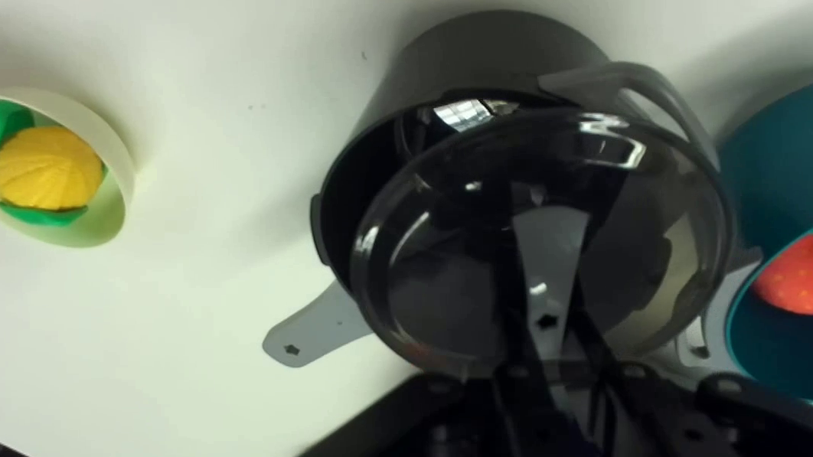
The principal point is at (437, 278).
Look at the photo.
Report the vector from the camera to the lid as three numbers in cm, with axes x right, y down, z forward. 3.3, -1.7, 15.5
